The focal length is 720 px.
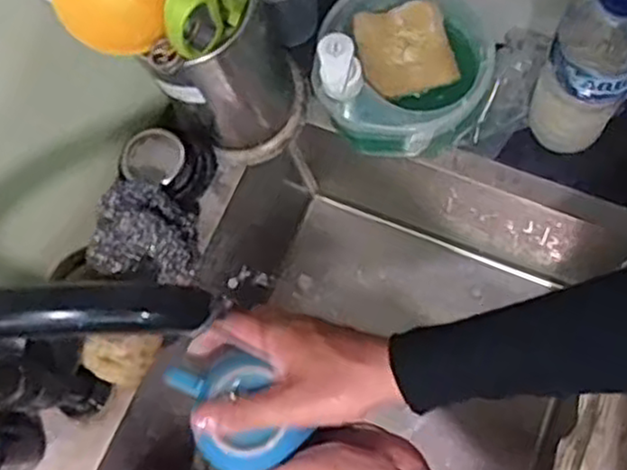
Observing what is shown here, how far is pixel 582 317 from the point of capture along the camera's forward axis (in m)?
0.43

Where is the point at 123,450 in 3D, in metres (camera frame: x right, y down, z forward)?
(-0.158, 0.182, 0.664)

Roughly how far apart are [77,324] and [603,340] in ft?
0.98

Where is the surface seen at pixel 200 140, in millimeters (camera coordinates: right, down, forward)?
(-91, -81, 615)

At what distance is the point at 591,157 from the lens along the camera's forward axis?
2.084 ft

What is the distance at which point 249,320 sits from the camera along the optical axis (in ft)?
1.68

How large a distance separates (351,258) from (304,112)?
0.723 feet

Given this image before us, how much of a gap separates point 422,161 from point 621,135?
18.8 centimetres

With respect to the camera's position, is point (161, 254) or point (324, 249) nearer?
point (161, 254)

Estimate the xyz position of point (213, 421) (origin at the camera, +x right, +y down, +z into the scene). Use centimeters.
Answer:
(-6.0, 11.6, 48.0)

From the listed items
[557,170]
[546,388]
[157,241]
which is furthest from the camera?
[557,170]

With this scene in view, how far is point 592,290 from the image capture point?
0.44m

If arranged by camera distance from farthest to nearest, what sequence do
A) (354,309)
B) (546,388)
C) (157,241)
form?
(354,309) → (157,241) → (546,388)

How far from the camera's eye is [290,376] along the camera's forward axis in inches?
18.76

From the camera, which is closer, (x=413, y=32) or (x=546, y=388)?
(x=546, y=388)

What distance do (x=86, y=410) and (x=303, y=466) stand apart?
217 millimetres

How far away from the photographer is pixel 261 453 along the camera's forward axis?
49.4cm

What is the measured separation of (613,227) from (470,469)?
1.024 ft

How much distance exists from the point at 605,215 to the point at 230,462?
13.79 inches

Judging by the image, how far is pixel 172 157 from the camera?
2.005 ft

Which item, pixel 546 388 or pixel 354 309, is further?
pixel 354 309

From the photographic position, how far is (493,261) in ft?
2.54

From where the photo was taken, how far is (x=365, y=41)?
0.58m
